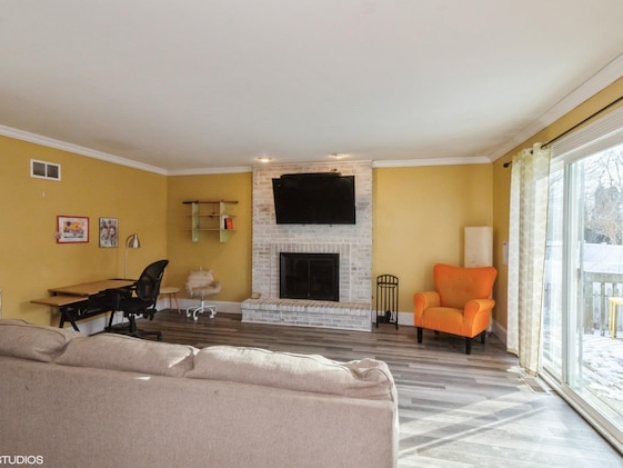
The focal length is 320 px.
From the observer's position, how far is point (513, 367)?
11.2 ft

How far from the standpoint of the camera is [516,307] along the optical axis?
3641mm

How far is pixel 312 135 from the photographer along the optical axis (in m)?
3.70

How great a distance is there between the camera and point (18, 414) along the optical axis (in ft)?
4.26

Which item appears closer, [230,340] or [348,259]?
[230,340]

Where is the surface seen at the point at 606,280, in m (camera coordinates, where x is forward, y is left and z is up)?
(2.49, -2.26, -0.36)

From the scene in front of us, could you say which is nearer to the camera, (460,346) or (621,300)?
(621,300)

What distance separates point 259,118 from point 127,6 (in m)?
1.64

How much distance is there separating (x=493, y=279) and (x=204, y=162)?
15.0ft

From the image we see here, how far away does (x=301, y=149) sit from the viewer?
4.37 meters

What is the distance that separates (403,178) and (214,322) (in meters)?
3.76

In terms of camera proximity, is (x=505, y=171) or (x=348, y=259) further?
(x=348, y=259)

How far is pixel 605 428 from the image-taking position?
230cm

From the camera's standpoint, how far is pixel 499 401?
8.95ft

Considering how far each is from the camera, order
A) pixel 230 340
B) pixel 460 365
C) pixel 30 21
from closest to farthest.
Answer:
pixel 30 21, pixel 460 365, pixel 230 340

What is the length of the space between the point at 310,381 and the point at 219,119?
9.10 feet

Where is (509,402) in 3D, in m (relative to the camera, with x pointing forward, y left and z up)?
(2.71, -1.65, -1.41)

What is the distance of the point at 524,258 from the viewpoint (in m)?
3.30

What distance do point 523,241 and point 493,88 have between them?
5.53 ft

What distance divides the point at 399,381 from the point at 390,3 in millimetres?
2961

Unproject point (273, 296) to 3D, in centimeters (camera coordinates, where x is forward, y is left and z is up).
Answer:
(544, 64, -106)

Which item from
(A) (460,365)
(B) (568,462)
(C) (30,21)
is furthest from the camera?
(A) (460,365)

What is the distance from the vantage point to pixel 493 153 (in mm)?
4603
